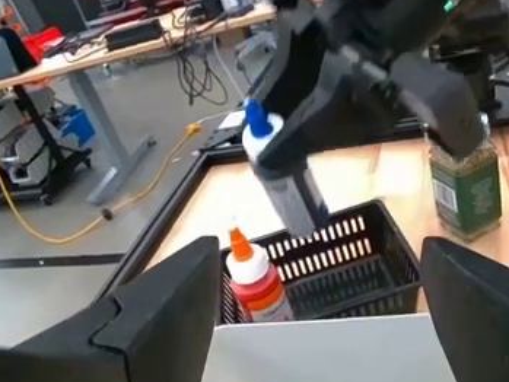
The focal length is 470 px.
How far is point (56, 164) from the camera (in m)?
2.871
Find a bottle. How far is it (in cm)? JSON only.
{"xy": [258, 290], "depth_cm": 32.6}
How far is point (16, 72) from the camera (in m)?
2.266
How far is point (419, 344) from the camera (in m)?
0.275
